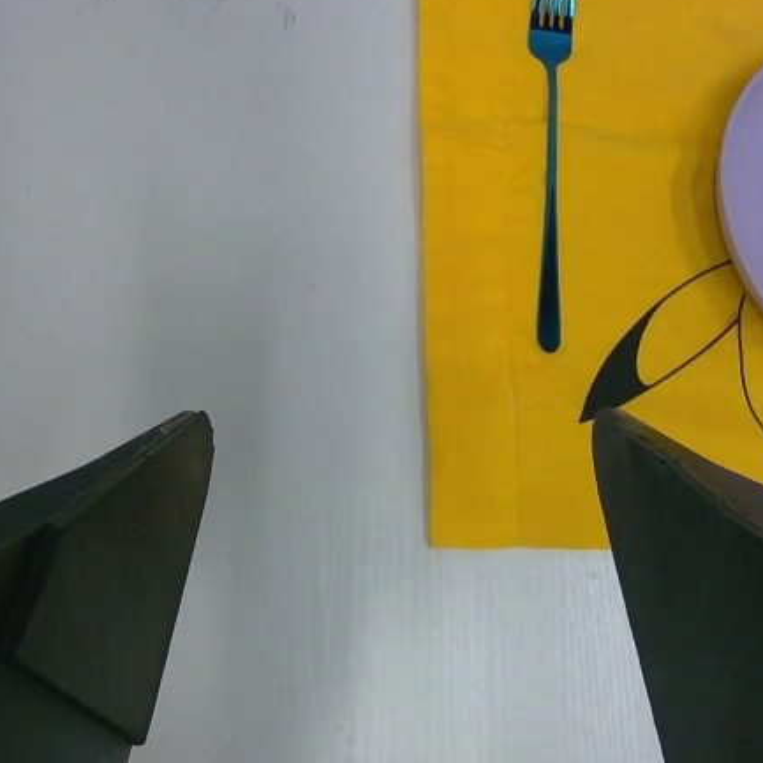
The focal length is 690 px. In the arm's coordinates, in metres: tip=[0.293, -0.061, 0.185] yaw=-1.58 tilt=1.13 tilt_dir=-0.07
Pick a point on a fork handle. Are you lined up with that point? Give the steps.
Fork handle: pixel (548, 286)
Going straight down, the gripper lands at: (356, 478)
Gap right in the picture ≈ 0.092 m
Gap up in the picture ≈ 0.093 m
Picture right, in the arm's axes = (cos(yaw), sin(yaw)) = (cos(-1.58), sin(-1.58)) = (-0.009, -1.000)
Picture up, in the arm's axes = (-sin(yaw), cos(yaw)) = (1.000, -0.009)
Move = gap right × picture right + gap up × picture up = 0.092 × (-0.009, -1.000) + 0.093 × (1.000, -0.009) = (0.092, -0.093) m
Target = tip + move = (0.293, -0.061) + (0.092, -0.093) = (0.385, -0.154) m
Distance to move = √(0.092² + (-0.093)²) = 0.131 m
Lined up (within 0.02 m)? 0.131 ≥ 0.02, so no
